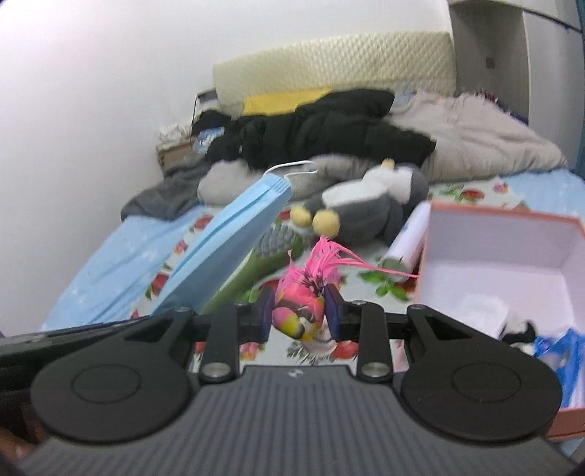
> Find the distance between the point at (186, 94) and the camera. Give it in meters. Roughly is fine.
About 1.93 m.
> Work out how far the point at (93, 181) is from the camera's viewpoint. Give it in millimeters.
About 1278 mm.
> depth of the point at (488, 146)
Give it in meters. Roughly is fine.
About 0.69 m.
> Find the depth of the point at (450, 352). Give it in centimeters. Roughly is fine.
About 6 cm.
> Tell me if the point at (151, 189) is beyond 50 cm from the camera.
Yes.
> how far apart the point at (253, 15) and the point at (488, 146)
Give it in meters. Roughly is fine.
About 1.88 m.
